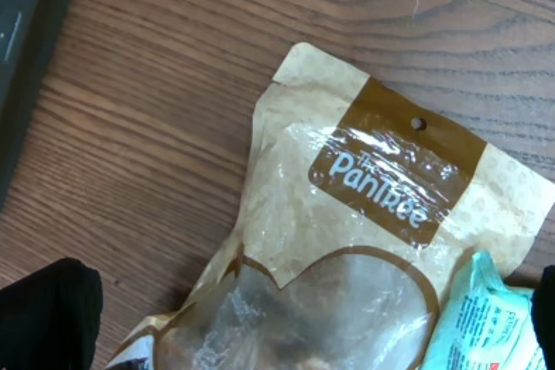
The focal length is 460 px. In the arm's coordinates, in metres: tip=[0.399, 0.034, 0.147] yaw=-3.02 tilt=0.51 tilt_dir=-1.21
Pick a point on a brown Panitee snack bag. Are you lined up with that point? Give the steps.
Brown Panitee snack bag: pixel (382, 194)
Spot straight below the gripper: (344, 204)
Gap right in the picture ≈ 0.019 m
Gap up in the picture ≈ 0.005 m
Picture right, in the arm's axes = (cos(yaw), sin(yaw)) = (cos(-3.02), sin(-3.02)) = (-0.993, -0.121)
Picture up, in the arm's axes = (-sin(yaw), cos(yaw)) = (0.121, -0.993)
Move = gap right * picture right + gap up * picture up = 0.019 * (-0.993, -0.121) + 0.005 * (0.121, -0.993) = (-0.018, -0.007) m
Goal = tip + move = (0.399, 0.034) + (-0.018, -0.007) = (0.381, 0.027) m
Distance to move = sqrt((-0.018)^2 + (-0.007)^2) = 0.019 m
Lined up (within 0.02 m)? 0.019 < 0.02, so yes
